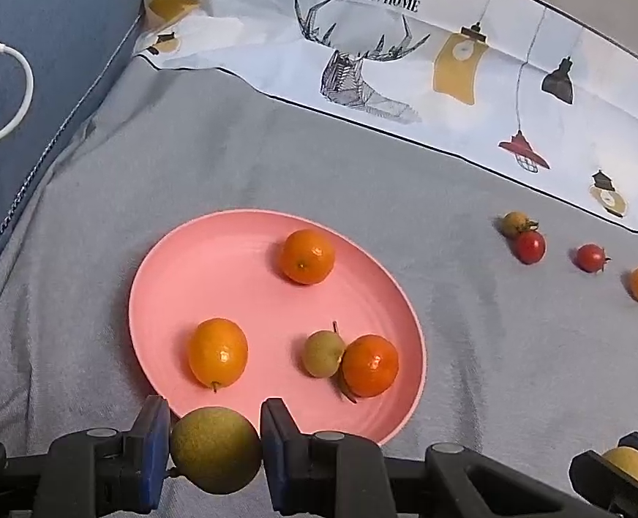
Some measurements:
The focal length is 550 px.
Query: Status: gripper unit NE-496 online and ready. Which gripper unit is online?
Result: Gripper unit NE-496 is online.
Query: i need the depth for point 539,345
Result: Point 539,345 sits 17.2 inches from the camera.
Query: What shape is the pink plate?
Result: The pink plate is round.
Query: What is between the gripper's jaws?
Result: A roundish green-brown fruit is between the gripper's jaws.
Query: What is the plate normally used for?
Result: A plate is normally used for holding or serving food.
